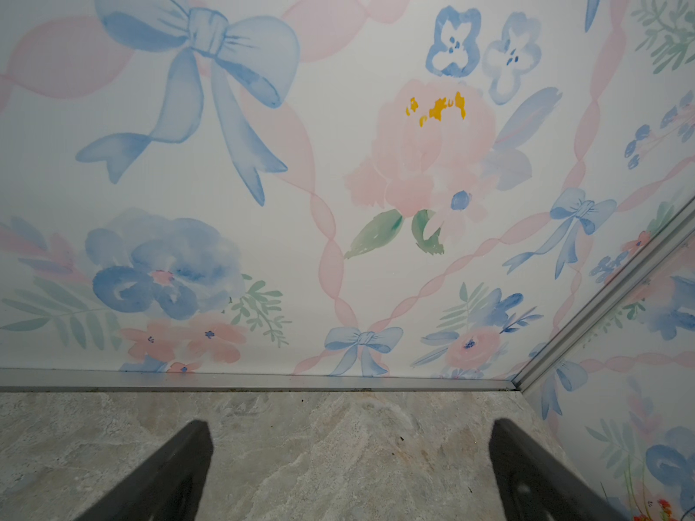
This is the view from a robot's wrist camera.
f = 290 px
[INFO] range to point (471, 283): 496 millimeters
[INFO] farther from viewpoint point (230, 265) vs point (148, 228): point (230, 265)
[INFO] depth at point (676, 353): 524 millimeters
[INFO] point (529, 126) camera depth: 362 millimeters
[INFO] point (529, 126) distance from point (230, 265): 402 millimeters
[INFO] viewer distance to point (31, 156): 247 millimeters
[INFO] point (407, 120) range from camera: 317 millimeters
